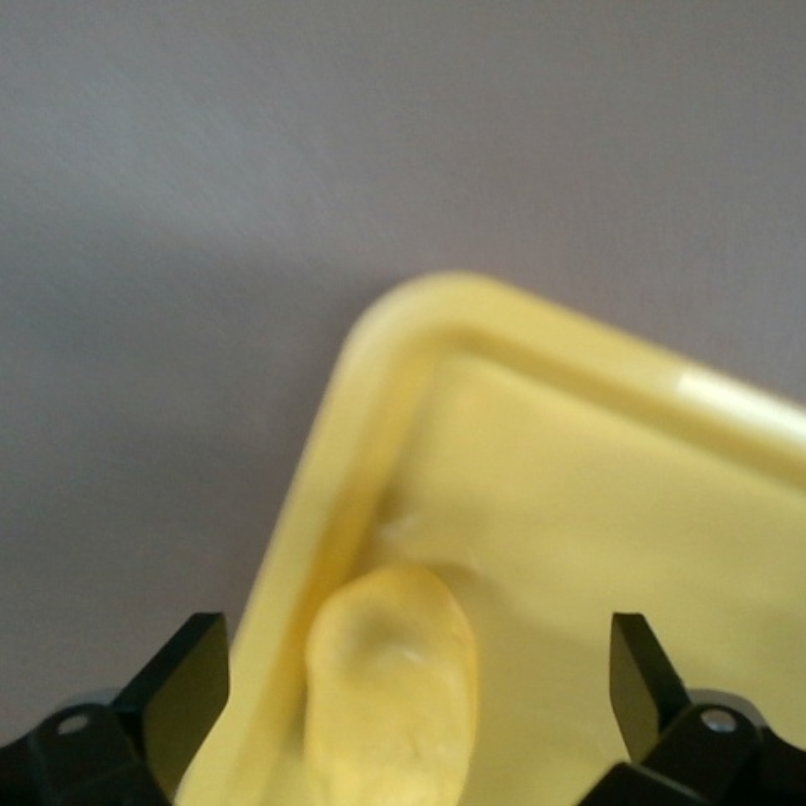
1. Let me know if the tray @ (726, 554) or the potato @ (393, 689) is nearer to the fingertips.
the potato
